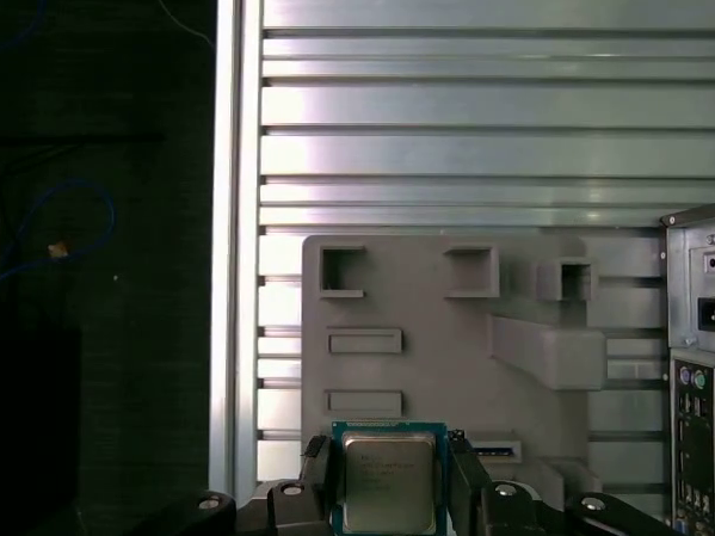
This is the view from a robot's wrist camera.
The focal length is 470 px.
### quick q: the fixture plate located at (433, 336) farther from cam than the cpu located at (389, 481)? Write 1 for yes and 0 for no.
1

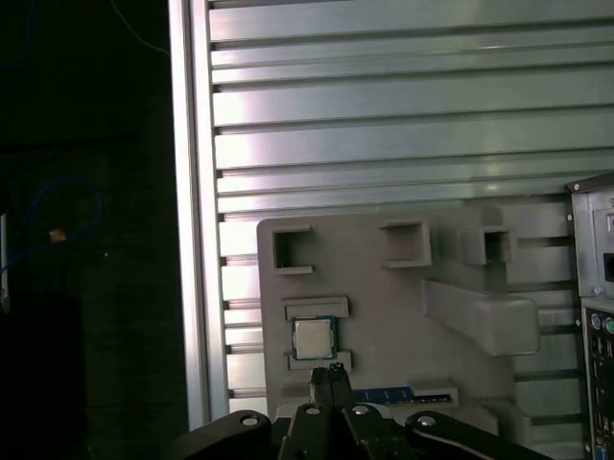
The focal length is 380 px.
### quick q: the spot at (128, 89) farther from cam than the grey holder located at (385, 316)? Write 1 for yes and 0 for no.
1

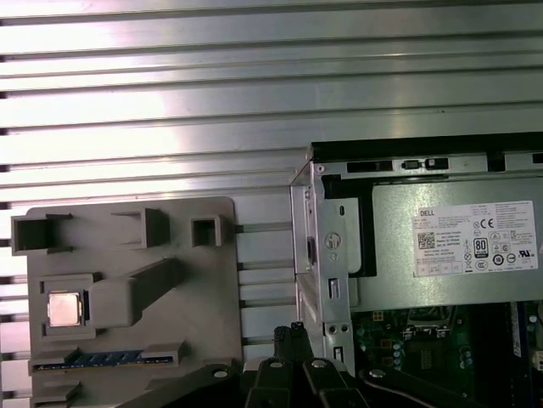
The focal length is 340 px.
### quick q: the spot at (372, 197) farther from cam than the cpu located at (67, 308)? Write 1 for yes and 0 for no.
0

